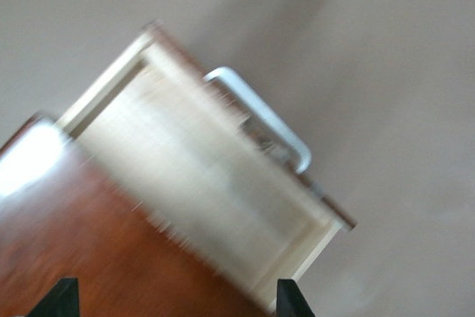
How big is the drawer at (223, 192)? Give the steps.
Physical span ≈ 32.1 cm
Edges: (105, 71), (302, 272)
Apparent span = √((302 - 105)² + (272 - 71)²) = 281 px
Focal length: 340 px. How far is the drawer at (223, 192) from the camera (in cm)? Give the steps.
Distance from the camera = focal length × physical span / apparent span = 340 × 32.1 / 281 = 38.8 cm
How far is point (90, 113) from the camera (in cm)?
37.0
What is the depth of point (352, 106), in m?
0.585
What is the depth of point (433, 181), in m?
0.626
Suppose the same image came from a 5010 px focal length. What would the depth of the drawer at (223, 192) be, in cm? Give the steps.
Distance from the camera = focal length × physical span / apparent span = 5010 × 32.1 / 281 = 572.3 cm
